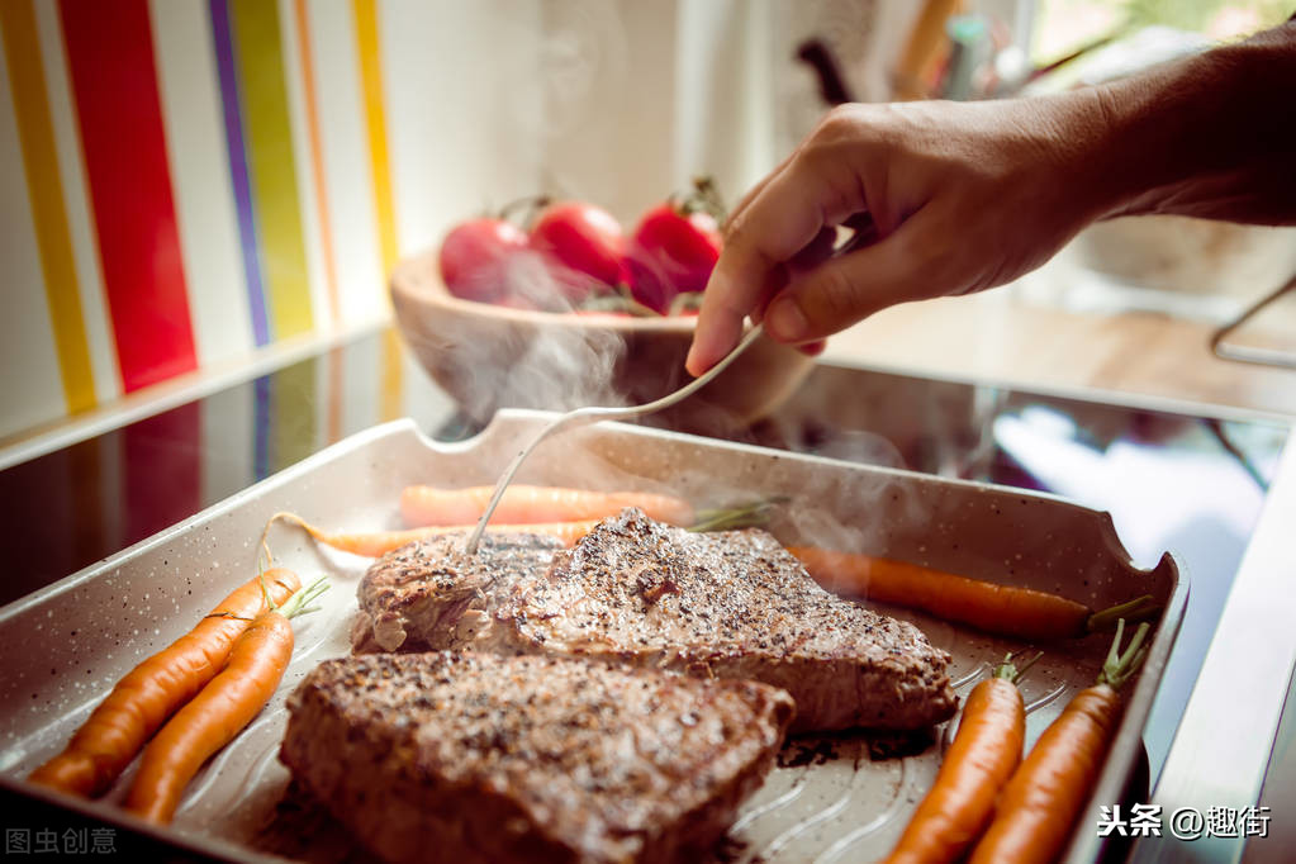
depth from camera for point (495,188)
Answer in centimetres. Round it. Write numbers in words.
eighty-five centimetres
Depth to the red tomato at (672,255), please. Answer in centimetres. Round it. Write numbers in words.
sixty-two centimetres
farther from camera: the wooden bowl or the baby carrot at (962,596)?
the wooden bowl
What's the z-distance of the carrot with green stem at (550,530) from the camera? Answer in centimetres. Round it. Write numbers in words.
forty-eight centimetres
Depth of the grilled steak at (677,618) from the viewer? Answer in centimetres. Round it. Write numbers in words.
forty centimetres
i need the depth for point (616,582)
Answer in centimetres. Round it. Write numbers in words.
forty-one centimetres
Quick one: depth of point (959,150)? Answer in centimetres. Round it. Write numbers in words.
forty-one centimetres
